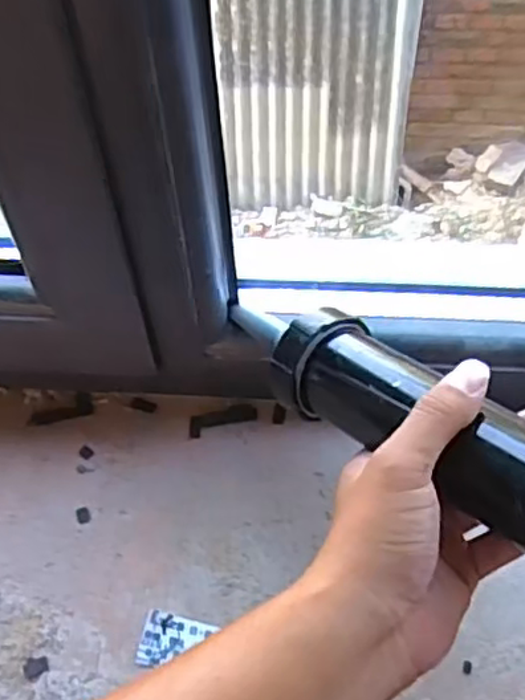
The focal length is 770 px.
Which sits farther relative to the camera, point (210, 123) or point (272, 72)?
point (272, 72)

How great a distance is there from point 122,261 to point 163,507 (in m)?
0.166

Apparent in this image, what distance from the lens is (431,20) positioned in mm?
2684

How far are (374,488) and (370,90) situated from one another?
258.8 cm

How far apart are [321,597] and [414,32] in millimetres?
2598

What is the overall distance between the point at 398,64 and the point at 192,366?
7.934ft

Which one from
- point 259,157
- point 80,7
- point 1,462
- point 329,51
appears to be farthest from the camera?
point 259,157

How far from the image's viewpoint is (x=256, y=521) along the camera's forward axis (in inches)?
19.12

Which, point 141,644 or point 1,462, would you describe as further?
point 1,462

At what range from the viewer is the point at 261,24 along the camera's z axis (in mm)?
2579

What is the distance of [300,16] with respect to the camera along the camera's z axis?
2.559 metres

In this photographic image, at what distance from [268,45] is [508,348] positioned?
2.400 meters

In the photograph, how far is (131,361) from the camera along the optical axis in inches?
19.33

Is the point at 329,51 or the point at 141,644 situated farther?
the point at 329,51

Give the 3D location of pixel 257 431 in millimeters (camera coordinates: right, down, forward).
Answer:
(-3, 56, 525)

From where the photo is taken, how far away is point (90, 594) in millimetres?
467

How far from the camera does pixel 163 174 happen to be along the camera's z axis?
0.377 m

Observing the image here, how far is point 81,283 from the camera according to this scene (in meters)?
0.440

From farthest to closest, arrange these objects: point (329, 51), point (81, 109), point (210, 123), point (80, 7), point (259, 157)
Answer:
1. point (259, 157)
2. point (329, 51)
3. point (210, 123)
4. point (81, 109)
5. point (80, 7)

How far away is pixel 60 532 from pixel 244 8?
2428mm

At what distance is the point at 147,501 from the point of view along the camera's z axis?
0.498 m

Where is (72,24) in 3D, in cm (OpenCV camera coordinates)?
(-7.9, -13.5, 31.2)

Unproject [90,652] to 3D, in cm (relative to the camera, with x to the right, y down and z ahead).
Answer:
(-9.9, 17.5, 44.7)
